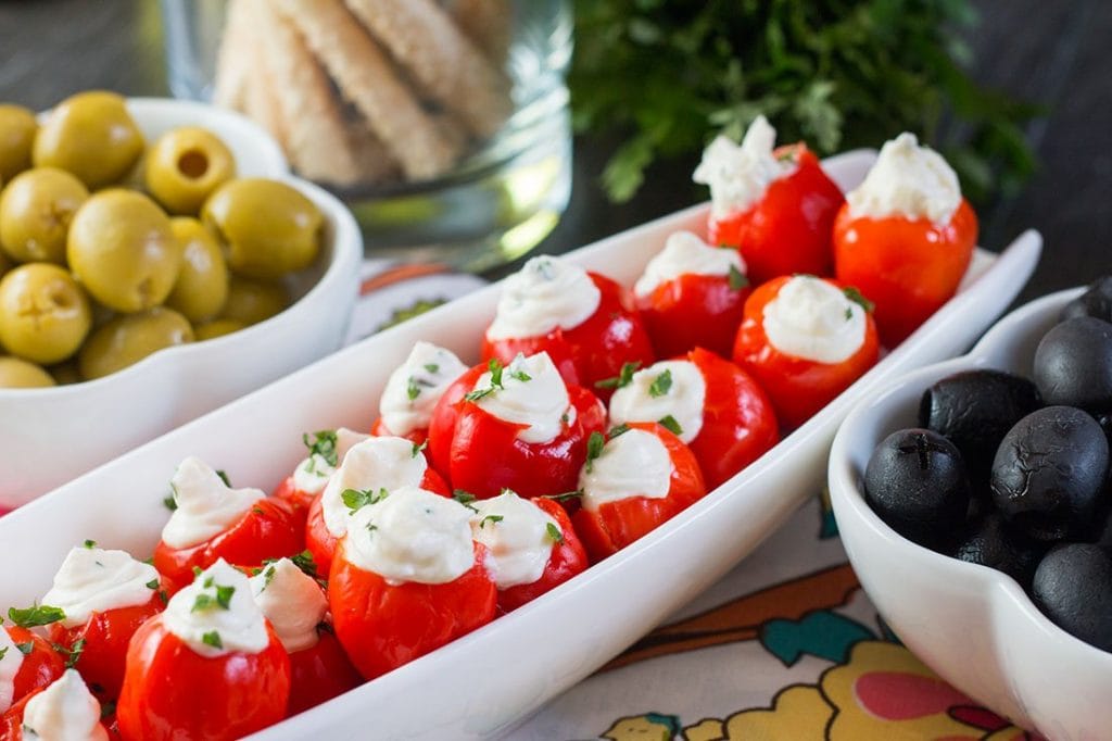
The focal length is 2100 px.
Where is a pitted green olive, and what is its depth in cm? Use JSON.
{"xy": [124, 250], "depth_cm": 44.6}
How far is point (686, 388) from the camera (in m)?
0.40
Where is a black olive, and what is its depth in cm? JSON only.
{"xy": [977, 413], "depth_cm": 38.8}
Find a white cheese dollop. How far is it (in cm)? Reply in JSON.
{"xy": [412, 538], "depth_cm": 34.6}
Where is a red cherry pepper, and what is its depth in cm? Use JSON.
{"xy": [501, 449], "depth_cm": 38.0}
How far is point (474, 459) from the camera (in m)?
0.38
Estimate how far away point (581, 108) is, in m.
0.60
